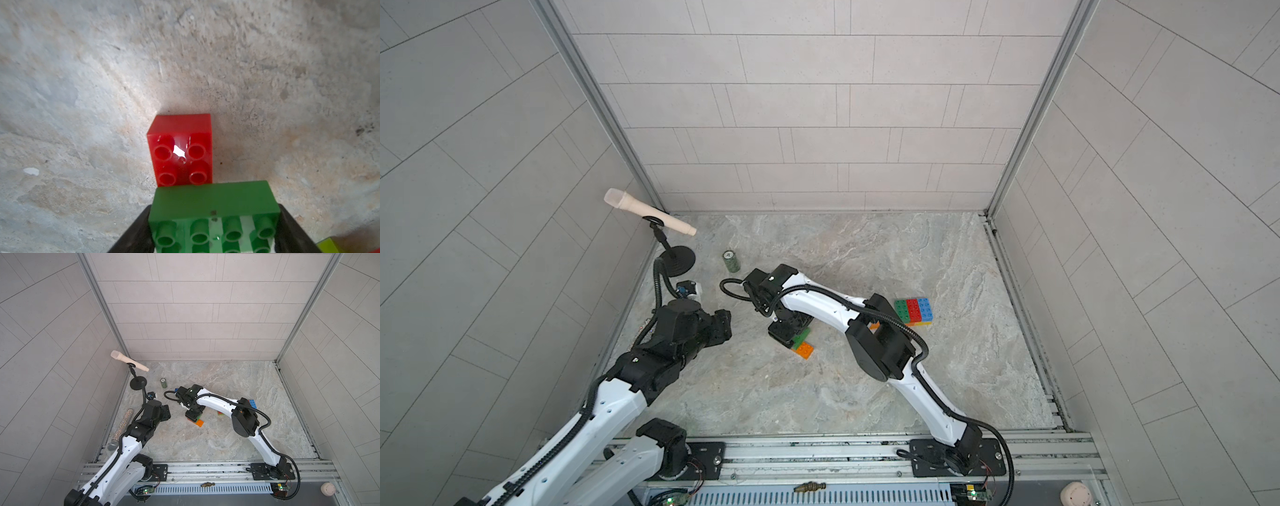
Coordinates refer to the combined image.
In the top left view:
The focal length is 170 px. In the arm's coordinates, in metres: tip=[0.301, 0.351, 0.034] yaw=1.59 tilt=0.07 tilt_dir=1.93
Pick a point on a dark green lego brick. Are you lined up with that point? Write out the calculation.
Dark green lego brick: at (214, 203)
Spot straight below the gripper: (212, 211)
Gap right in the image ≈ 0.000 m
Gap up in the image ≈ 0.015 m
Image right, in the arm's axes = (cos(yaw), sin(yaw)) = (cos(1.59), sin(1.59)) = (-0.019, 1.000)
Image up, in the arm's axes = (-sin(yaw), cos(yaw)) = (-1.000, -0.019)
Move = gap right × image right + gap up × image up = 0.000 × (-0.019, 1.000) + 0.015 × (-1.000, -0.019) = (-0.015, 0.000) m
Target = tip + move = (0.301, 0.351) + (-0.015, 0.000) = (0.286, 0.351) m
Distance to move = √((-0.015)² + 0.000²) = 0.015 m
Lined up (within 0.02 m)? 0.015 < 0.02, so yes
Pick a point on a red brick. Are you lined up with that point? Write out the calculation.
Red brick: at (183, 149)
Spot straight below the gripper: (212, 211)
Gap right in the image ≈ -0.014 m
Gap up in the image ≈ 0.038 m
Image right, in the arm's axes = (cos(yaw), sin(yaw)) = (cos(1.59), sin(1.59)) = (-0.019, 1.000)
Image up, in the arm's axes = (-sin(yaw), cos(yaw)) = (-1.000, -0.019)
Move = gap right × image right + gap up × image up = -0.014 × (-0.019, 1.000) + 0.038 × (-1.000, -0.019) = (-0.038, -0.015) m
Target = tip + move = (0.301, 0.351) + (-0.038, -0.015) = (0.263, 0.336) m
Distance to move = √((-0.038)² + (-0.015)²) = 0.041 m
Lined up (within 0.02 m)? 0.041 ≥ 0.02, so no
